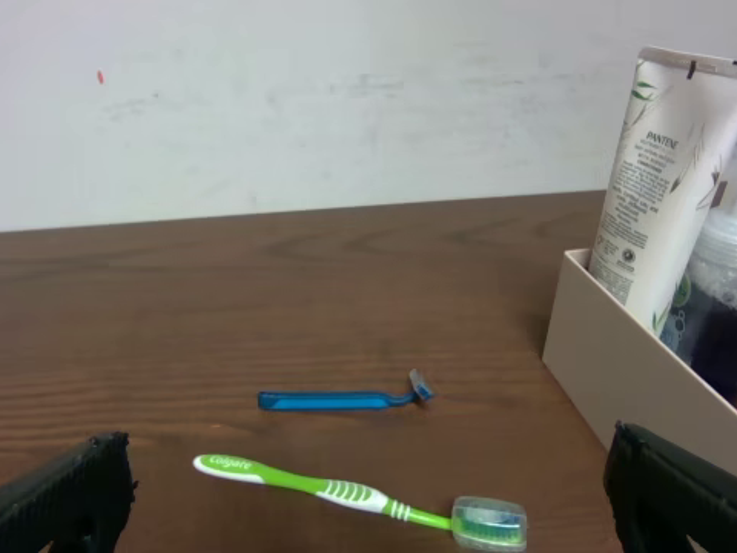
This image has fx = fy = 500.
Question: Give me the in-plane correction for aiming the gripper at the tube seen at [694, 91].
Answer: 16.1 cm to the right and 4.8 cm up

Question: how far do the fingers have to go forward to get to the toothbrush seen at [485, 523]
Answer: Around 9.8 cm

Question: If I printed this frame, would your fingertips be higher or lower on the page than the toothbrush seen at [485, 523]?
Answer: Higher

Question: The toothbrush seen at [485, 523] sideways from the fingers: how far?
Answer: 6.4 cm to the right

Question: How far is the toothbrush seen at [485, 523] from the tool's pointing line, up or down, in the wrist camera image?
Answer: 14.6 cm down

